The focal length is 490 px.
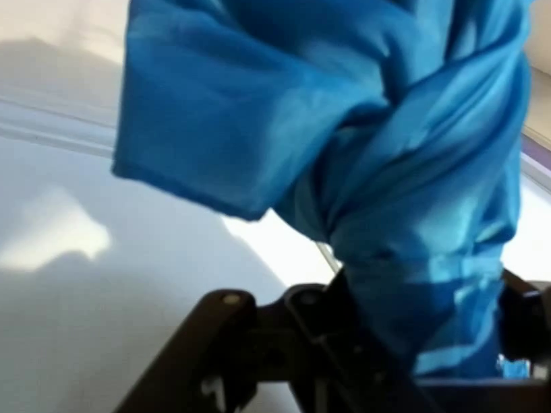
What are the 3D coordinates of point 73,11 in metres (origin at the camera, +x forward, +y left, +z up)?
(0.550, 0.212, 0.207)

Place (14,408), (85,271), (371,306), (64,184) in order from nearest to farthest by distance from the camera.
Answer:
(371,306) < (14,408) < (85,271) < (64,184)

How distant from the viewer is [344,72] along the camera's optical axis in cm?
9.7

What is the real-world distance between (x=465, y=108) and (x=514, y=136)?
1.4cm

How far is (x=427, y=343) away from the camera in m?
0.11

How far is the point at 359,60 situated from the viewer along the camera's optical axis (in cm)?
9.6

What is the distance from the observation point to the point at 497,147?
10.0 centimetres

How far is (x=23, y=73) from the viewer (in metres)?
0.34

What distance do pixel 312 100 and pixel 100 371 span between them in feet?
0.41

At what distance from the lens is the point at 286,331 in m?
0.12

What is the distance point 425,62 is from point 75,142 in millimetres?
253

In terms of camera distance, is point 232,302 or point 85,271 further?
point 85,271

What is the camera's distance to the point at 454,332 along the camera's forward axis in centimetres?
10.8

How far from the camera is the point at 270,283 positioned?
0.25 m

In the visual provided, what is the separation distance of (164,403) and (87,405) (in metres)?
0.08

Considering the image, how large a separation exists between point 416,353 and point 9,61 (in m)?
0.35

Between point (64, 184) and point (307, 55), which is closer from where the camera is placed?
point (307, 55)

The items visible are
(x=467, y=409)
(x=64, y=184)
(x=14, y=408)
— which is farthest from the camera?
(x=64, y=184)

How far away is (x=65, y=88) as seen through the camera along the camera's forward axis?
13.93 inches

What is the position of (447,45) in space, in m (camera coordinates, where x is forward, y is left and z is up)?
(0.096, -0.034, 0.032)

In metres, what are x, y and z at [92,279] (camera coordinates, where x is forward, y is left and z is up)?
(0.209, 0.074, -0.030)

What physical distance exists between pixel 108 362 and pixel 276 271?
0.11 metres

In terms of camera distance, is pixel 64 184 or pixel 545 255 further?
pixel 545 255
